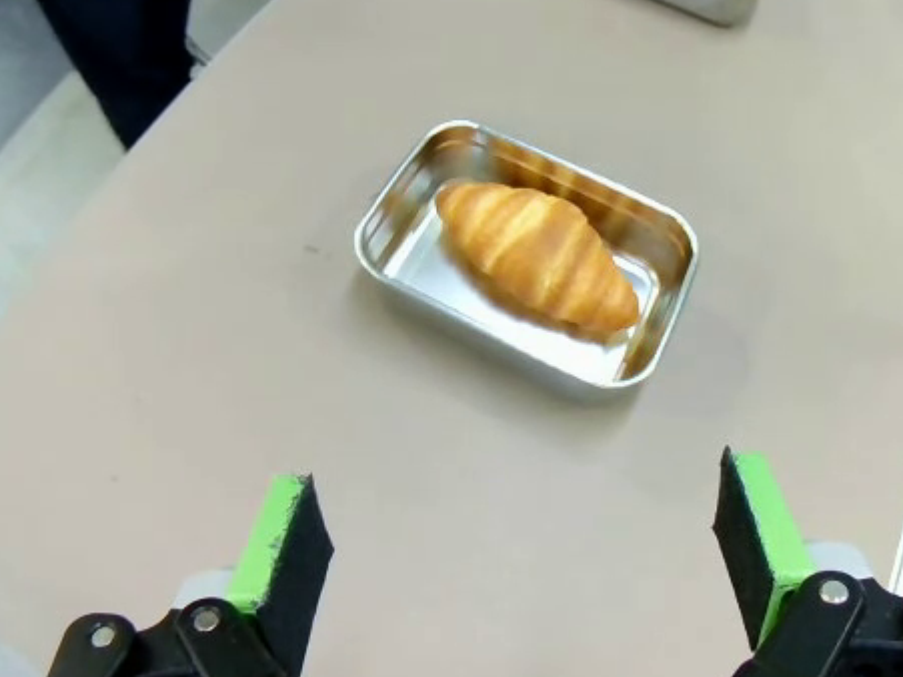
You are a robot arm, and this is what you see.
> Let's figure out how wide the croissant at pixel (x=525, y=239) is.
It measures about 3 inches.
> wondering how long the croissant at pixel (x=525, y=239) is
About 6 inches.
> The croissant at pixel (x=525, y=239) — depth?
I'd estimate 17 inches.
